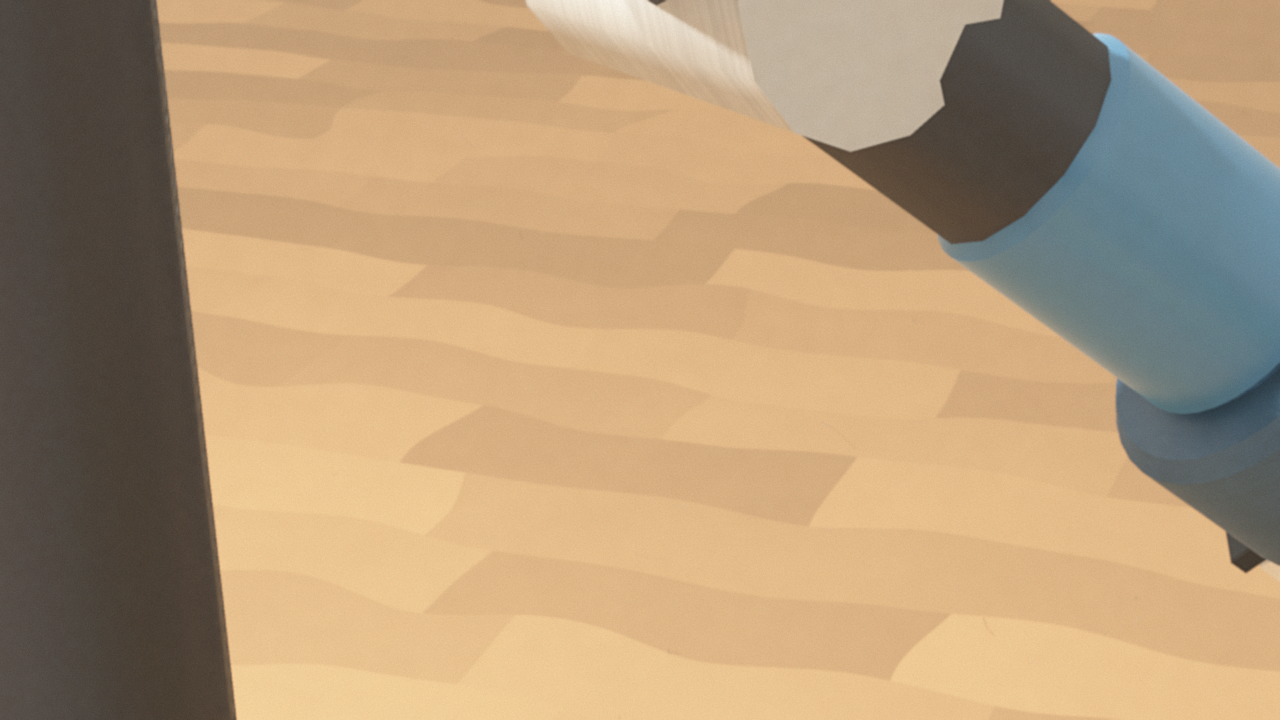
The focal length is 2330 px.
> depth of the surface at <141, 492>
0.9 ft.
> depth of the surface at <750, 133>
4.4 ft.
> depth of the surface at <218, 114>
4.6 ft.
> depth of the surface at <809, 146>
4.3 ft.
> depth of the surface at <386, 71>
4.9 ft.
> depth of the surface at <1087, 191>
1.5 ft.
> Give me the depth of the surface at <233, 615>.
I'd say 2.7 ft.
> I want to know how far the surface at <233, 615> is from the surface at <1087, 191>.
Best guess: 1.5 ft.
